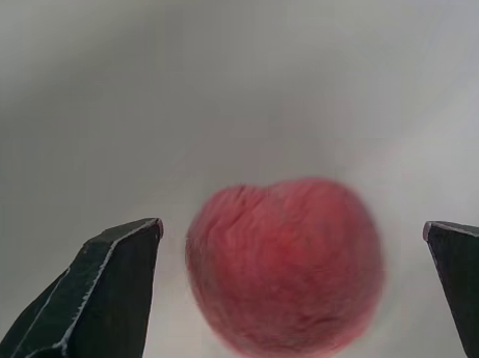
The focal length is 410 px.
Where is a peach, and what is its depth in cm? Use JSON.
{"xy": [285, 268], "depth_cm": 10.1}
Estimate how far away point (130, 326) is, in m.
0.077
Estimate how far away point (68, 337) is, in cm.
5.7
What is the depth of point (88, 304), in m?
0.063
